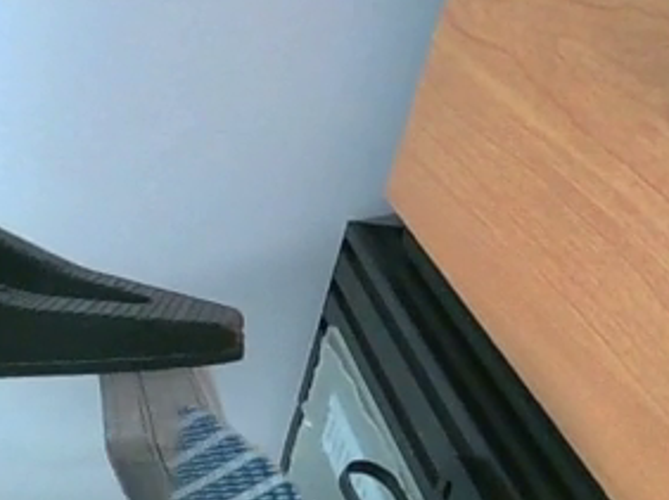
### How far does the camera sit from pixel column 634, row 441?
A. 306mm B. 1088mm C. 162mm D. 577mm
A. 306mm

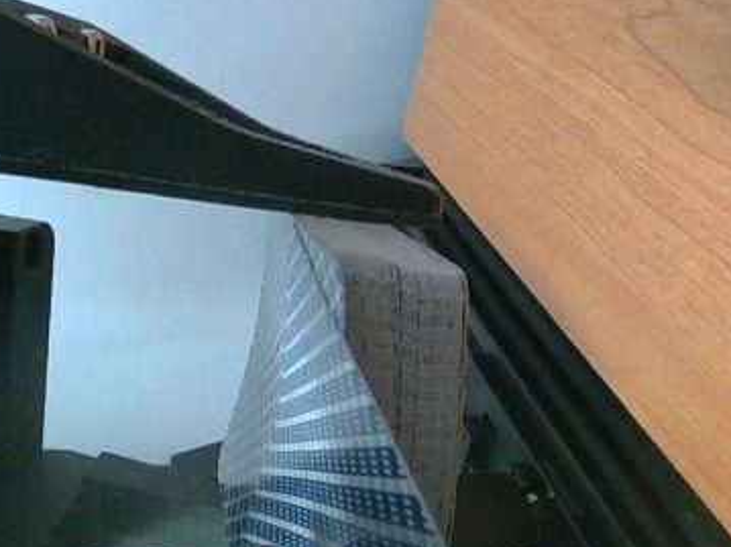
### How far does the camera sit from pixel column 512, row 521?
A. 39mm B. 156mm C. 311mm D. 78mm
C. 311mm

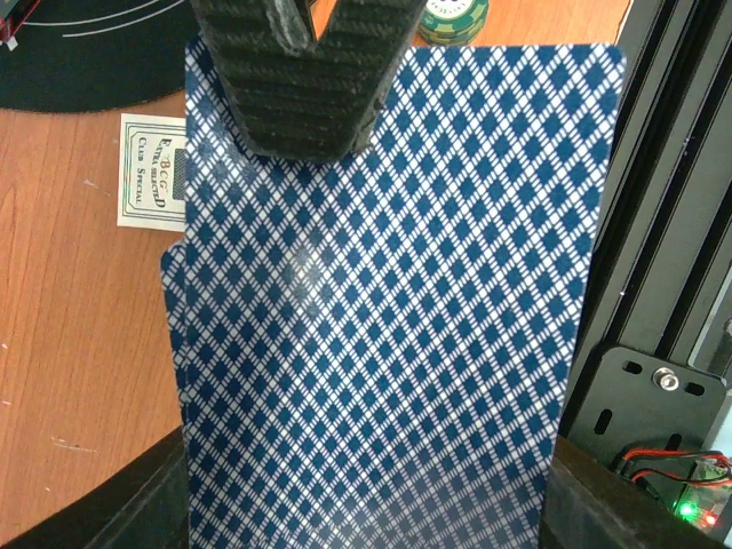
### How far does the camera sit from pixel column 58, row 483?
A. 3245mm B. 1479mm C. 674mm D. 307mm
D. 307mm

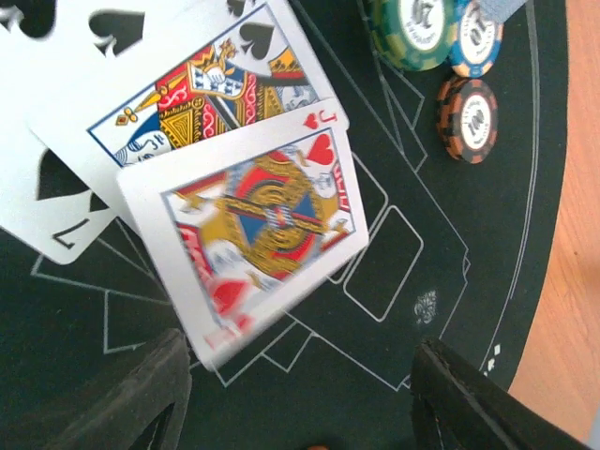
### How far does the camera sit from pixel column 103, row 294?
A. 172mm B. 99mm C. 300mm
B. 99mm

